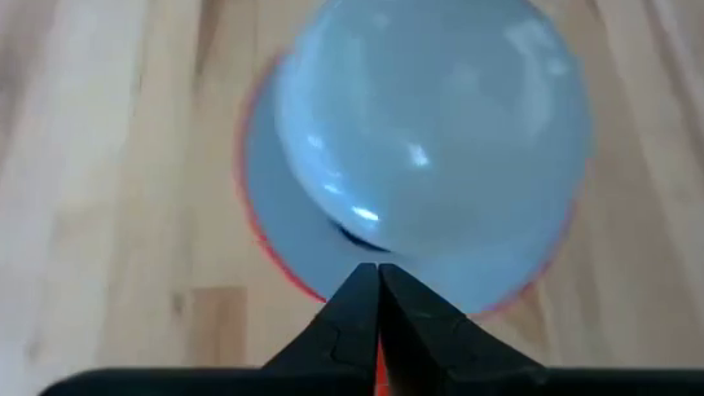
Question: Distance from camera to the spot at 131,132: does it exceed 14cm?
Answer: Yes.

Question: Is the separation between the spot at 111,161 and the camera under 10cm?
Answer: No.

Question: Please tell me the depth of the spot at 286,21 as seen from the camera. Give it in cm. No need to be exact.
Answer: 35cm.

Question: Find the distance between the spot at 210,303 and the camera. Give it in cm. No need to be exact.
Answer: 26cm.

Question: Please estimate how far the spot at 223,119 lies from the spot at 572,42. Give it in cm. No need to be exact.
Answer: 28cm.

